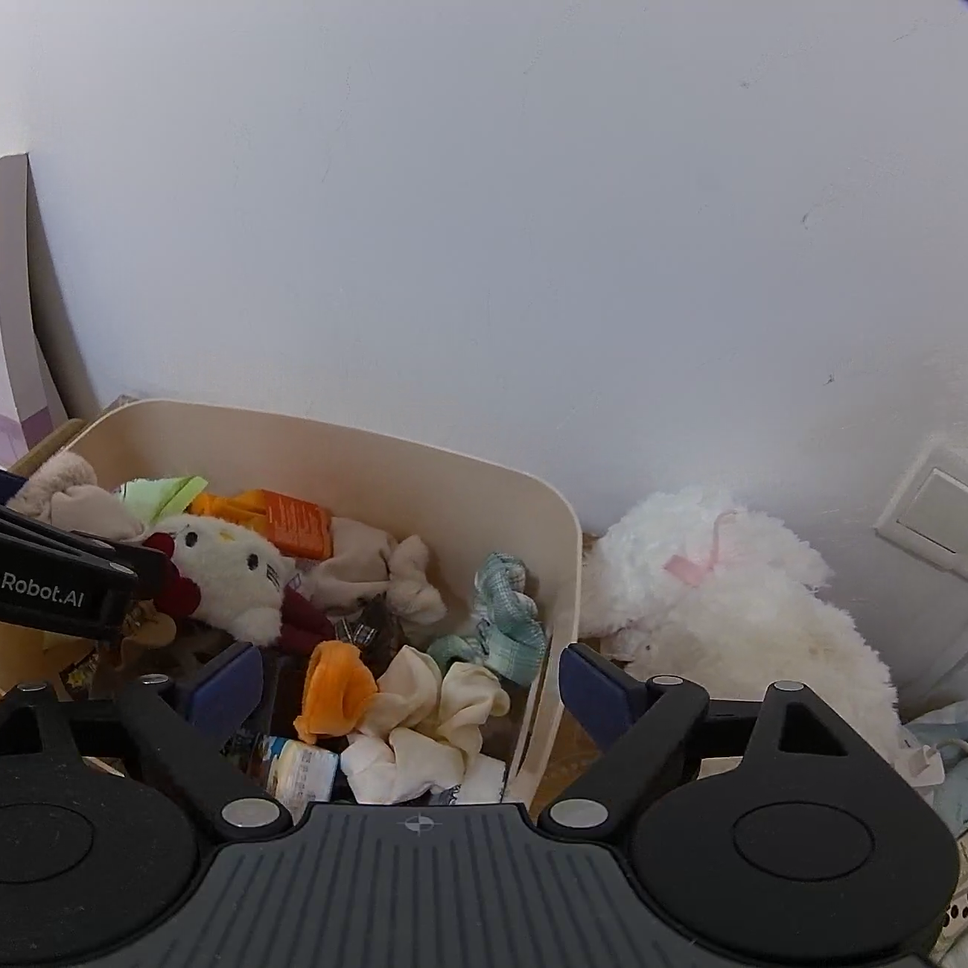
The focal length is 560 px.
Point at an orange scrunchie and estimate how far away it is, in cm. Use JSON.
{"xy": [337, 689], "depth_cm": 20.0}
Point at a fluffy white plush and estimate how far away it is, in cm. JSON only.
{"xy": [736, 596], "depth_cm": 22.4}
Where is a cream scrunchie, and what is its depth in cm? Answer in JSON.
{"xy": [430, 715], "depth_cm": 20.9}
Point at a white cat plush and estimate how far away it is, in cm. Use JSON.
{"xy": [233, 574], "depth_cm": 20.7}
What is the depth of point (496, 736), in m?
0.217
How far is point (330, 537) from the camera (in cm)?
29.2
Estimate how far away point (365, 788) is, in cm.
18.6
